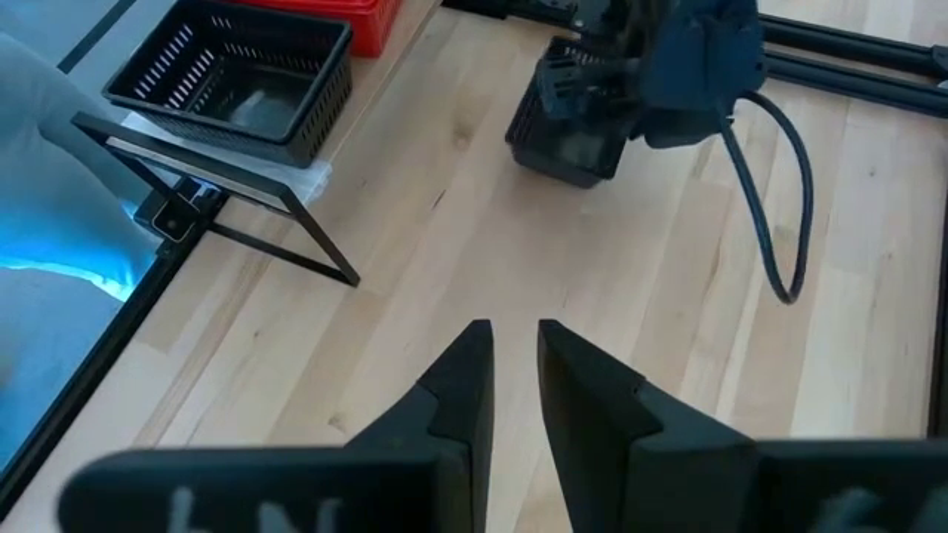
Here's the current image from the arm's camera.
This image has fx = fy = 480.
Query: How does the arm need to move the fingertips, in the gripper frame, to reach the held basket at [571, 141] in m?
Result: right: 0.086, up: 0.000, forward: 0.406
